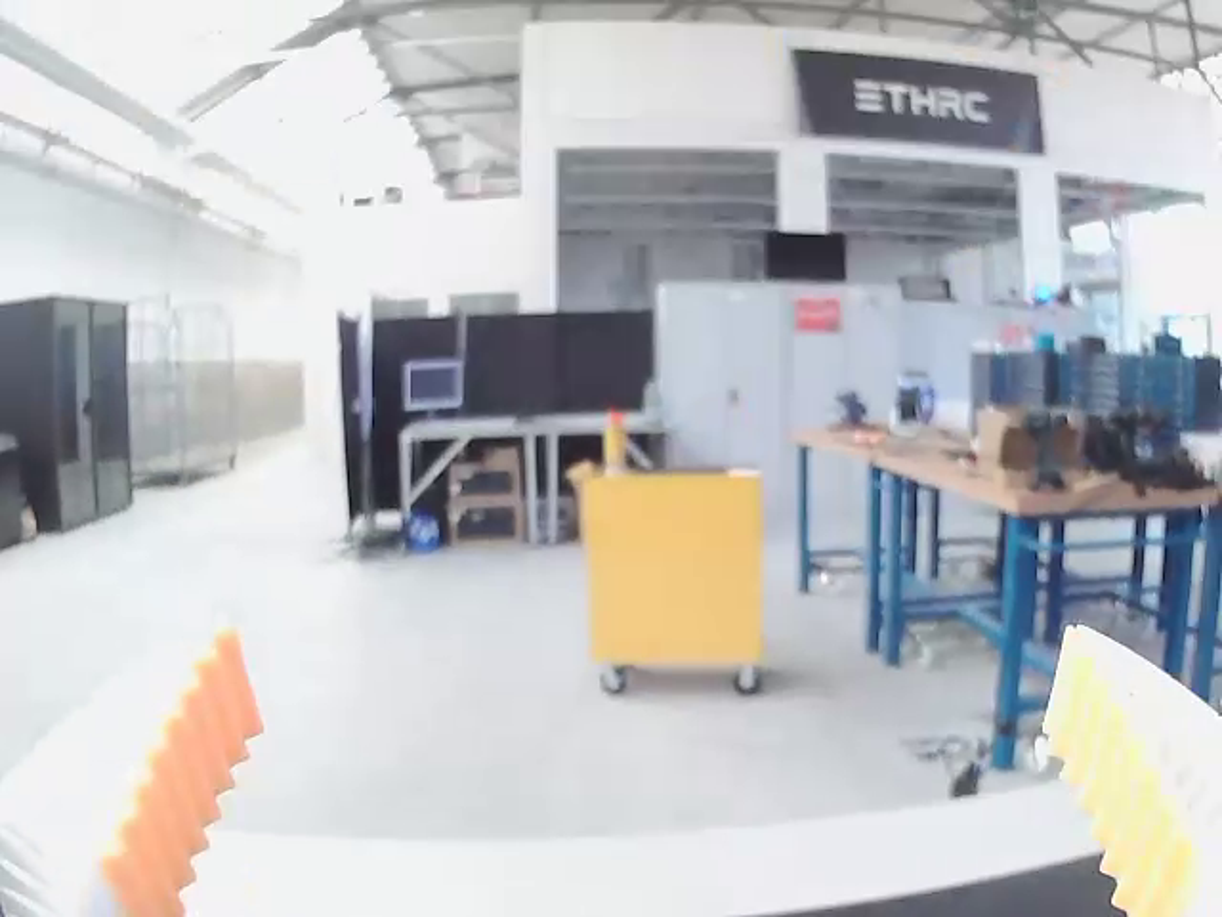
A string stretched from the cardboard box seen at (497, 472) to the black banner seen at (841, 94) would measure 157.2in.
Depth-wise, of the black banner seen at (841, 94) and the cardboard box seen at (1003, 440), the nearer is the cardboard box.
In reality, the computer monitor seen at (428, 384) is 19.0in wide.
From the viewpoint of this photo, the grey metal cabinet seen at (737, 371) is 317.9in away.
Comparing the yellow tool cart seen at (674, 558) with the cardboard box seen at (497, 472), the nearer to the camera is the yellow tool cart.
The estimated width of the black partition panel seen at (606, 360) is 28.6in.
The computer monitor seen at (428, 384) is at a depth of 320.8in.
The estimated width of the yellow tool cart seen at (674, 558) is 28.1in.
